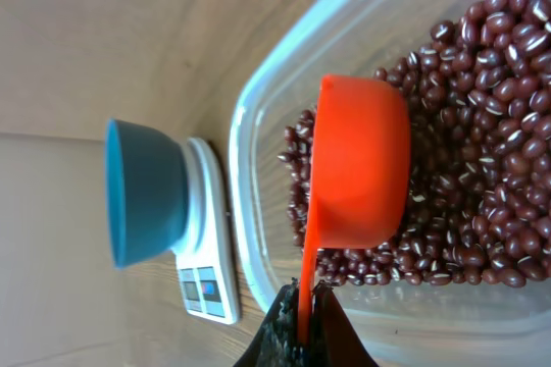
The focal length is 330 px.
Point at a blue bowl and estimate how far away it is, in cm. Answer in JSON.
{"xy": [146, 167], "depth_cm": 31.8}
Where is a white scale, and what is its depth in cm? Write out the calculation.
Location: (202, 249)
Endpoints: (187, 141), (210, 319)
Span in the image = sqrt((210 - 187)^2 + (319 - 141)^2) = 179 px
Physical span: about 20.7 cm
Depth = focal length * physical span / span in the image = 330 * 20.7 / 179 = 38.2 cm
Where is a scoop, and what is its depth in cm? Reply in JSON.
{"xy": [361, 134], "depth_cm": 9.4}
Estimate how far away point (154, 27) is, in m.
0.527
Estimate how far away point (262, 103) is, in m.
0.158
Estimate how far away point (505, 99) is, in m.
0.103
